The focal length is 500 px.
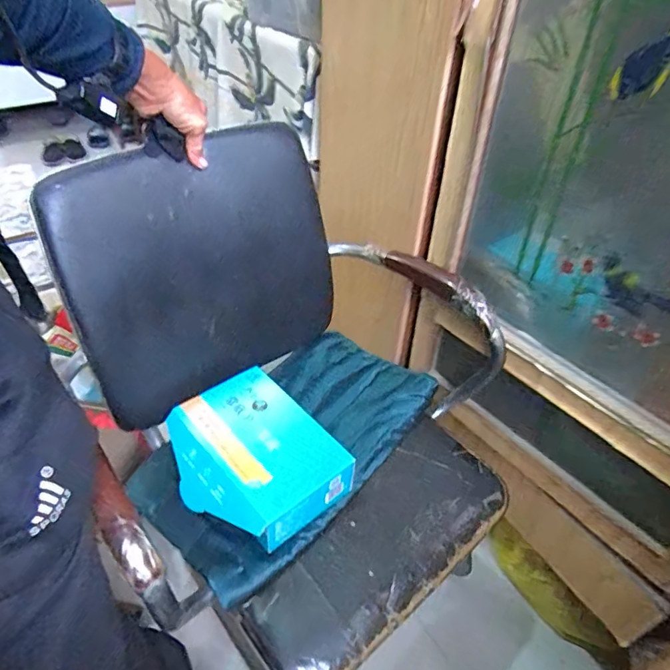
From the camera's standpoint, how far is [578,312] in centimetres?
68.5

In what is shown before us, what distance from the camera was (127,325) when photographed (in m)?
0.72

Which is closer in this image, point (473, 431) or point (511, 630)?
point (473, 431)

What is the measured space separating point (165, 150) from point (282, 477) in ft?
1.56

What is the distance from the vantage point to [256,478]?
675 mm

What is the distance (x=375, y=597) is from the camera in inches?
26.20

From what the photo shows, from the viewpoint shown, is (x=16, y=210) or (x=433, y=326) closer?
(x=16, y=210)

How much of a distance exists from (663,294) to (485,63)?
35.6 centimetres

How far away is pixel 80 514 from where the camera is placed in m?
0.41

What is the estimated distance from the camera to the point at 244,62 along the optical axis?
4.287 feet

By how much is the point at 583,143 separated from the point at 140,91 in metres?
0.54

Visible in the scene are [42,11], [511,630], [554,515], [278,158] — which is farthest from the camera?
[511,630]

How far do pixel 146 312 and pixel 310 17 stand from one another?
73.2 centimetres

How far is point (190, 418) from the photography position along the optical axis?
0.75 meters

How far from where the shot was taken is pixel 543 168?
26.63 inches

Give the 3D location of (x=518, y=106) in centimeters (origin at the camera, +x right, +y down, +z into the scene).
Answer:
(24.5, -30.5, 66.4)

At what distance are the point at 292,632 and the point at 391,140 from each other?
0.82 m

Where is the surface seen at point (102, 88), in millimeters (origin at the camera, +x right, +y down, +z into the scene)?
(-241, -255, 514)

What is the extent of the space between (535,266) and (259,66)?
0.91m

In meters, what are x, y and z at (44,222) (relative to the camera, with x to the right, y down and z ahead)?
(-0.358, -0.139, 0.614)

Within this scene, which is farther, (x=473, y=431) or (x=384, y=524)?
(x=473, y=431)

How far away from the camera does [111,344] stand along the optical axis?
70.6cm

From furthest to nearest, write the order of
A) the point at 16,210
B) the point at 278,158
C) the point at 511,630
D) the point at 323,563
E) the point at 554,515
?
the point at 511,630
the point at 554,515
the point at 278,158
the point at 323,563
the point at 16,210
